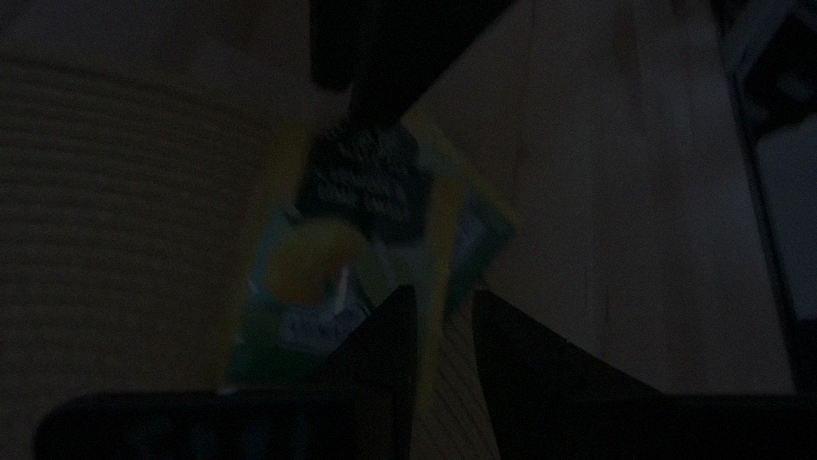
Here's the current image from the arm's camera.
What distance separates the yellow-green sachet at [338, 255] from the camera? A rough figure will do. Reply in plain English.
Somewhere near 121 millimetres.

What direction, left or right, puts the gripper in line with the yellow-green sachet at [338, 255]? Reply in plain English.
Left, that's it.

